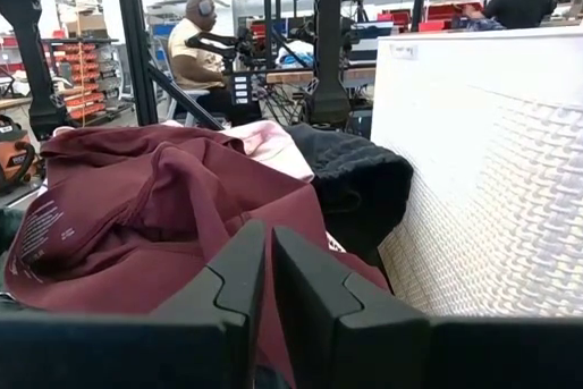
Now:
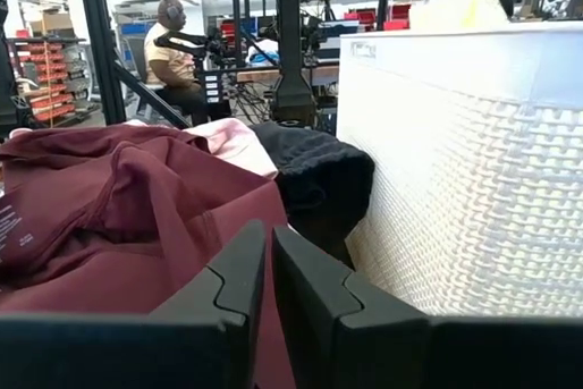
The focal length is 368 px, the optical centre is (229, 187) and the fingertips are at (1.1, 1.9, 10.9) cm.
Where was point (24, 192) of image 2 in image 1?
[66, 188]
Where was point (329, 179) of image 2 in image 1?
[365, 184]
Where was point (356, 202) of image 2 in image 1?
[392, 208]
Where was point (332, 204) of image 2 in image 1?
[368, 209]
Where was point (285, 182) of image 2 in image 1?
[320, 185]
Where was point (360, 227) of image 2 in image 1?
[394, 233]
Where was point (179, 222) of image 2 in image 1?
[219, 222]
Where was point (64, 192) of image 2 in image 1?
[104, 189]
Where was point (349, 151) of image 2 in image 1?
[388, 156]
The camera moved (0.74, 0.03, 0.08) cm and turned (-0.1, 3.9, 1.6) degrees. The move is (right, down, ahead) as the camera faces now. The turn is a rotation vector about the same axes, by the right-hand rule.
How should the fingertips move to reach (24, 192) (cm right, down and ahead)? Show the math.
Same point in image 1: (66, 188)
Lens distortion: small, but the shift is too small to rely on once the turn is undone
Depth by eye ≈ 23.6 cm
Right of the camera = (x − centre x) × depth ÷ focal length = (24 − 229) × 23.6 ÷ 368 = -13.1 cm
Down from the camera = (y − centre y) × depth ÷ focal length = (192 − 187) × 23.6 ÷ 368 = 0.3 cm
From the fingertips = (right, down, depth) − fingertips = (-13.1, 0.3, 23.6) − (1.1, 1.9, 10.9) = (-14.2, -1.6, 12.7) cm
Between the fingers? no
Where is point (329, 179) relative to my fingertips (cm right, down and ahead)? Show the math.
Same point in image 1: (365, 184)
Lens distortion: small
With the camera's turn undone = (365, 184) rotated by (0.1, -3.9, -1.6) degrees = (337, 180)
Parallax in x = 337 − 329 = 8 px, too small to triangulate
Depth by eye ≈ 28.3 cm
Right of the camera = (x − centre x) × depth ÷ focal length = (329 − 229) × 28.3 ÷ 368 = 7.7 cm
Down from the camera = (y − centre y) × depth ÷ focal length = (179 − 187) × 28.3 ÷ 368 = -0.6 cm
From the fingertips = (right, down, depth) − fingertips = (7.7, -0.6, 28.3) − (1.1, 1.9, 10.9) = (6.6, -2.5, 17.4) cm
Between the fingers? no
